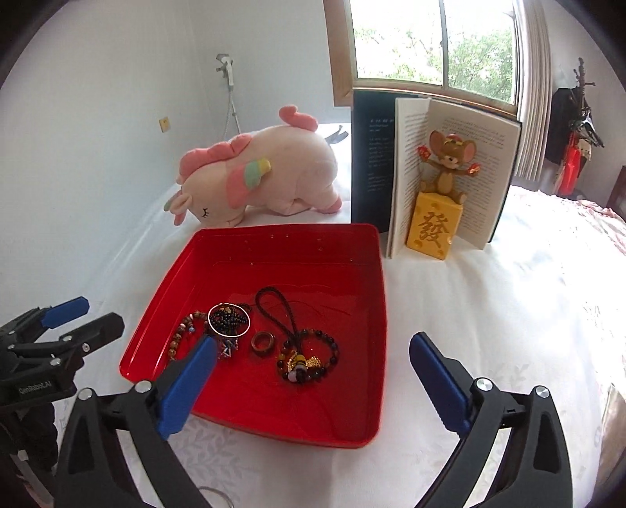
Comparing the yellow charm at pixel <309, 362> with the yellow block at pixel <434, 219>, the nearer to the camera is the yellow charm.
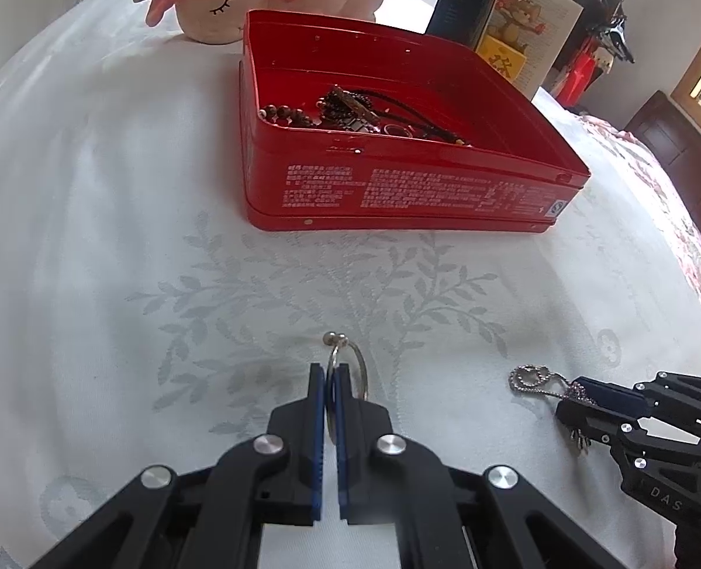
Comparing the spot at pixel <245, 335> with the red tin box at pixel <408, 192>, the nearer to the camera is the spot at pixel <245, 335>.
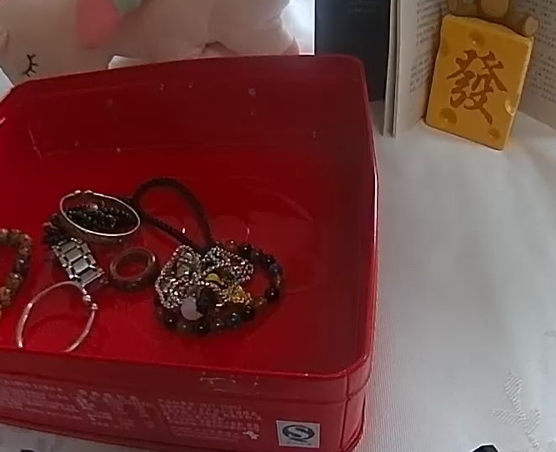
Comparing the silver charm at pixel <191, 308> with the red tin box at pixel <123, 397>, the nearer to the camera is the red tin box.
